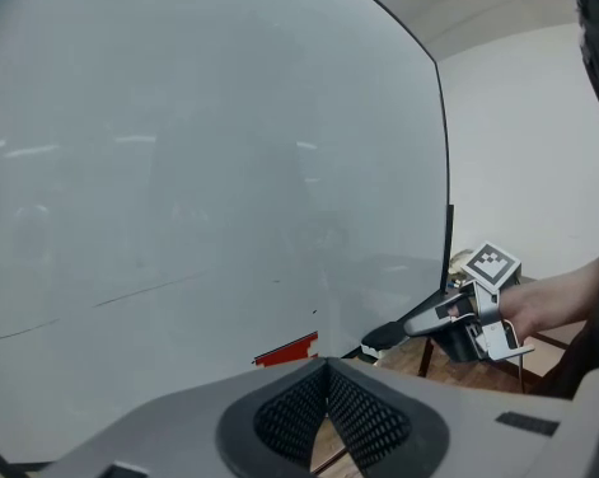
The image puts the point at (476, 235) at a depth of 1034 millimetres.
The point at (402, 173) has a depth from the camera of 391 millimetres.
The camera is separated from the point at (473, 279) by 193 millimetres.
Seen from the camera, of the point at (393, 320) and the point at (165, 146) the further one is the point at (393, 320).
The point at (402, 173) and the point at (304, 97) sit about 270 millimetres from each other.
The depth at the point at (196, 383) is 185 millimetres.
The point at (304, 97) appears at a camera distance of 249 millimetres.
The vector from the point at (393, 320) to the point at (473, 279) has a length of 270 millimetres.
